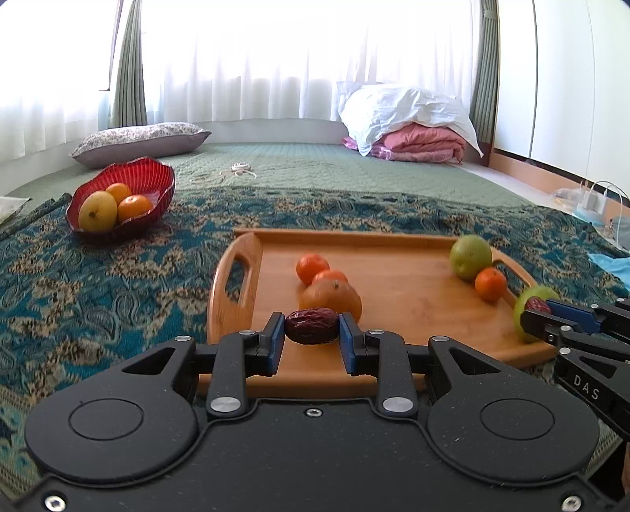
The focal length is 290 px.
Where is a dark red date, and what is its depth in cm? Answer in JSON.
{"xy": [314, 326], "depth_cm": 13.9}
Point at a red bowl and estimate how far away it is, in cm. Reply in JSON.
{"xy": [149, 178], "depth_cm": 50.9}
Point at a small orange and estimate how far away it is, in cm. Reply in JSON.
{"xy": [491, 285], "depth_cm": 29.2}
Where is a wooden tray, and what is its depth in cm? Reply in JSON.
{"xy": [410, 290], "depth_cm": 31.8}
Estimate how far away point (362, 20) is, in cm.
133.8
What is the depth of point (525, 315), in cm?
17.7
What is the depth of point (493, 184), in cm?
105.1
